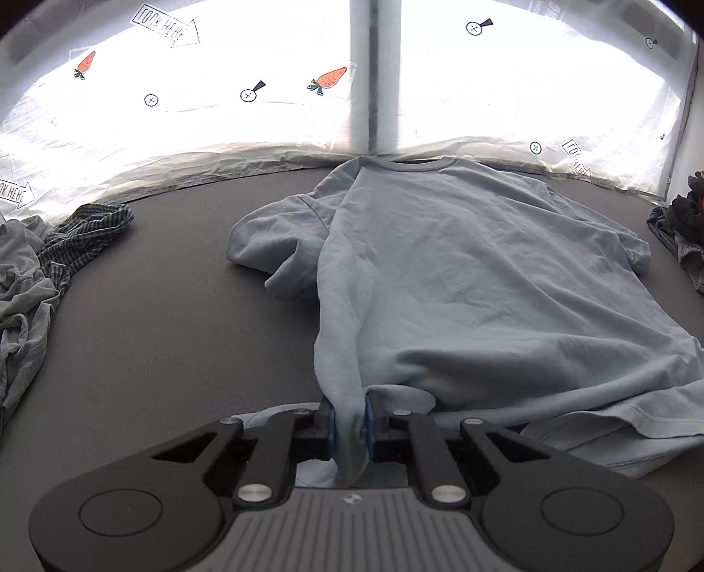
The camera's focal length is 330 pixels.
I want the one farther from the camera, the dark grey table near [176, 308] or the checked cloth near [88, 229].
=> The checked cloth is the farther one.
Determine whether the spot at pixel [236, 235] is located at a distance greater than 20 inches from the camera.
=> no
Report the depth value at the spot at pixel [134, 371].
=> I'd estimate 10.9 inches.
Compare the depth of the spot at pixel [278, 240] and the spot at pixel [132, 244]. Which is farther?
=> I think the spot at pixel [132, 244].
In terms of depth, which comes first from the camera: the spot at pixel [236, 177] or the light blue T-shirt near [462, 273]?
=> The nearer one is the light blue T-shirt near [462, 273].
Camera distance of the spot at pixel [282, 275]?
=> The camera is 11.9 inches from the spot at pixel [282, 275].
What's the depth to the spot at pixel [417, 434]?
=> The depth is 3.5 inches.
